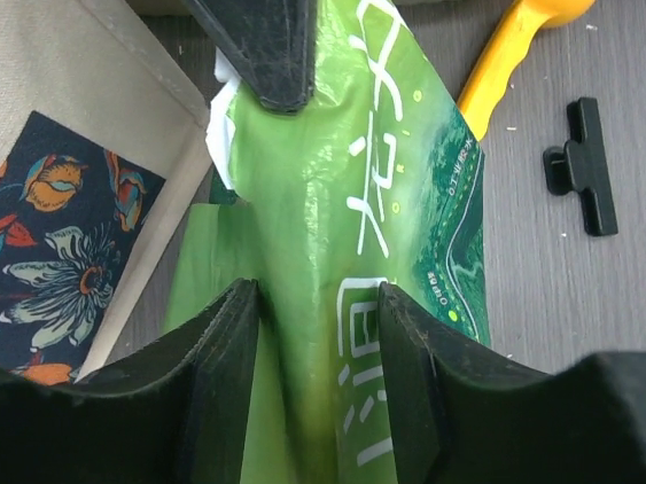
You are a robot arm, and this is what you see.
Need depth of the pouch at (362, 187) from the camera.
The depth is 13.2 cm.
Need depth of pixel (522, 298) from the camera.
The depth is 31.4 cm.
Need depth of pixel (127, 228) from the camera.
The depth is 24.6 cm.
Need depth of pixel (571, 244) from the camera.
The depth is 31.8 cm.
